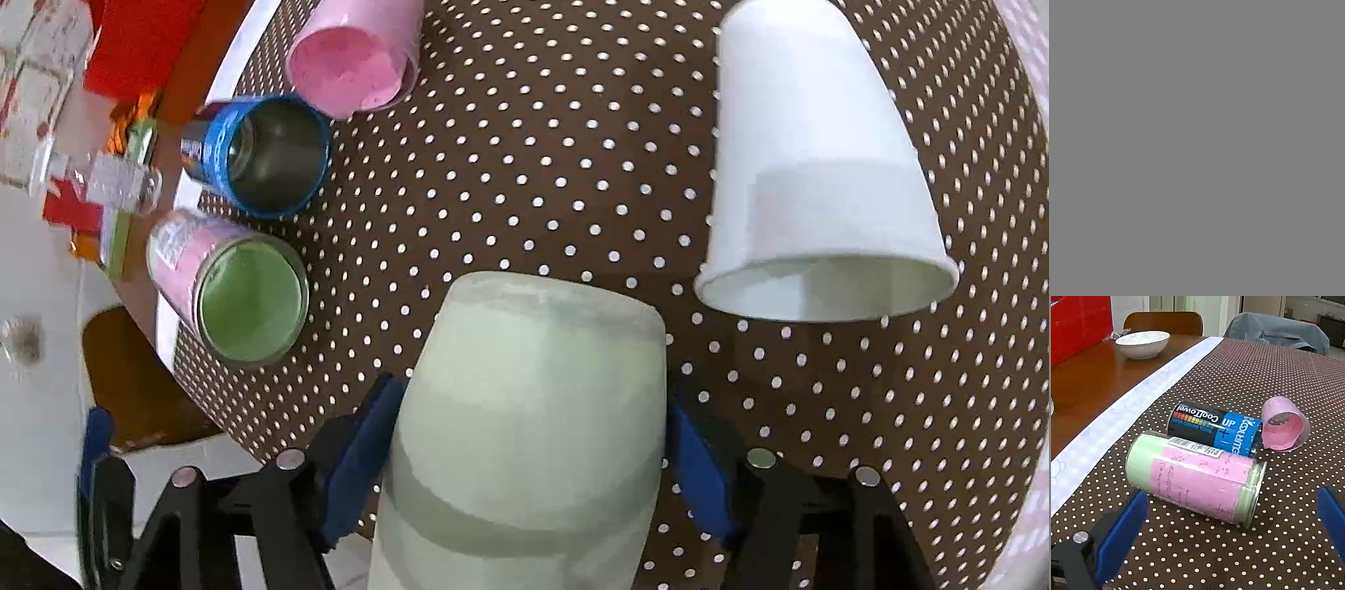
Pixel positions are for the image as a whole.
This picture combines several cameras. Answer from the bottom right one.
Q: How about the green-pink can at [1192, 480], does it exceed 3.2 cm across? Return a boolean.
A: true
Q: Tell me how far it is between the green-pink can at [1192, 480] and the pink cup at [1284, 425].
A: 17.4 cm
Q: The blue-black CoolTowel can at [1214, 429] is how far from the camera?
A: 25.4 cm
